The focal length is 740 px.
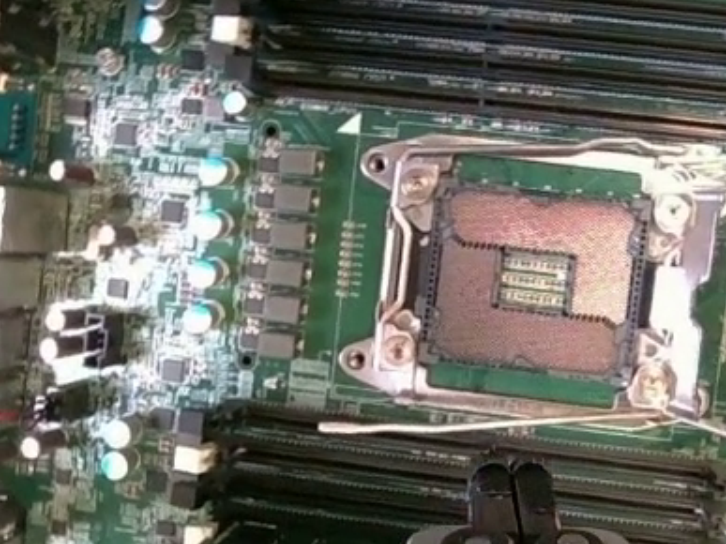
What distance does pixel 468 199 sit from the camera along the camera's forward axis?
0.203 m

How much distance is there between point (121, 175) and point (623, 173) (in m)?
0.144

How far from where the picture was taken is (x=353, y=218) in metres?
0.211

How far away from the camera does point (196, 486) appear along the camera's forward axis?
0.204 metres

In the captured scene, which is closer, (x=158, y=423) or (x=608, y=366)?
(x=608, y=366)

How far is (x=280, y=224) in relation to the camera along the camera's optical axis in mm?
209

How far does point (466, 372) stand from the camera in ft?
0.672

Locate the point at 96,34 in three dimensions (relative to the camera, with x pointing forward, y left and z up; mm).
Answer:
(226, 77, 69)

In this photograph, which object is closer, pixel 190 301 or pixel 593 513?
pixel 593 513

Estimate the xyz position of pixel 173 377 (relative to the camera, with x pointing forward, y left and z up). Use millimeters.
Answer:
(223, 54, -31)

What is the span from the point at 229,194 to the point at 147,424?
2.84 inches

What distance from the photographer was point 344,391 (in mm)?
213

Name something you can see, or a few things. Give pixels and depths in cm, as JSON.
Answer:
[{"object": "open chip socket", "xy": [533, 271], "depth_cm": 20.1}]

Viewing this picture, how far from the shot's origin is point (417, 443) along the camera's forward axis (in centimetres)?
20.5

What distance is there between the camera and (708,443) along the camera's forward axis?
0.633 ft

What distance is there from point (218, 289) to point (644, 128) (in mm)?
128

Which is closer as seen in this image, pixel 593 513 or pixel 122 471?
pixel 593 513

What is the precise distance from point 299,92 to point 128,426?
4.18 inches
